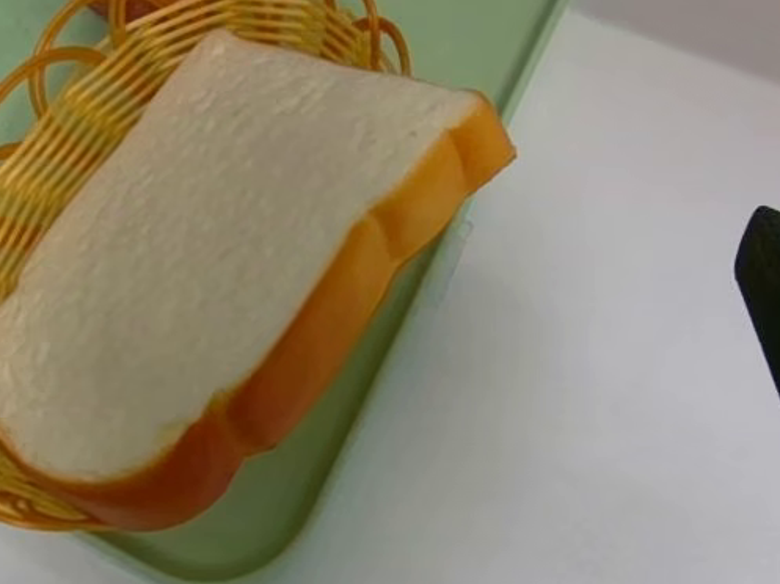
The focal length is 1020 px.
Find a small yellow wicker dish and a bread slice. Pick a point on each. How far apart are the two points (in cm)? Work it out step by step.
Small yellow wicker dish: at (18, 179), depth ≈ 29.5 cm
Bread slice: at (295, 164), depth ≈ 25.2 cm
Difference in the image plane ≈ 7.9 cm
Depth difference = 29.5 - 25.2 = 4.3 cm
Distance = √(difference in the image plane² + depth difference²) = √(7.9² + 4.3²) = 9.0 cm
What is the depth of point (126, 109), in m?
0.311
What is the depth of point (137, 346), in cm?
24.5
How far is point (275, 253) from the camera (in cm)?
23.8
